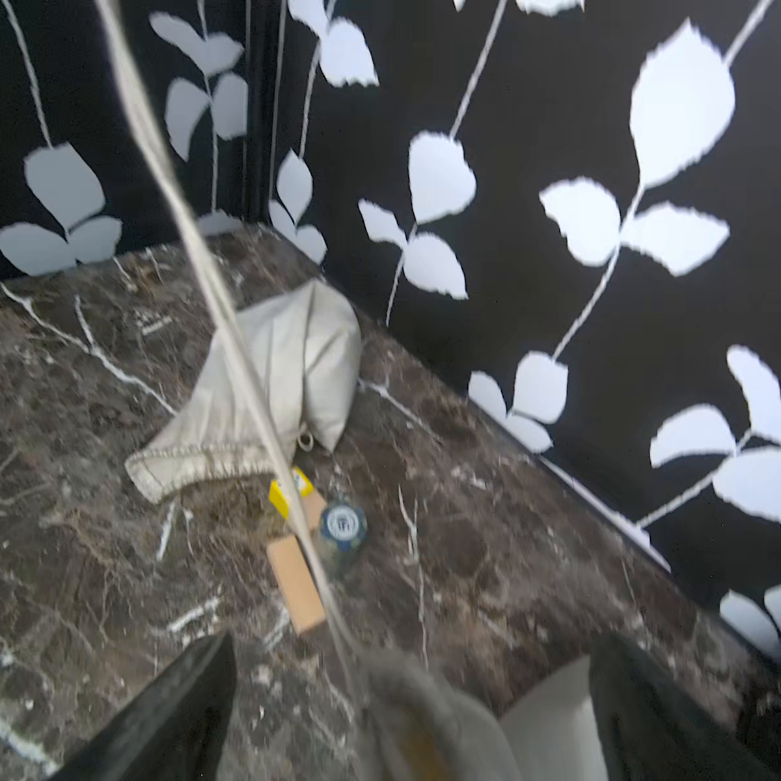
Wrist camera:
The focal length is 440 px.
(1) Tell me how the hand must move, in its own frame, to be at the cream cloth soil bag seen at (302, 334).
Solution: Go 10.7cm left, 5.1cm down and 35.3cm forward.
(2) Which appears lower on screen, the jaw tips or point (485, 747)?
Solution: Point (485, 747) is lower in the image.
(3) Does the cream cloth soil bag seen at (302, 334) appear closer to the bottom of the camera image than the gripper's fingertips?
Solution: No.
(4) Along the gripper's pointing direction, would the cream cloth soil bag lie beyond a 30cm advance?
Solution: Yes
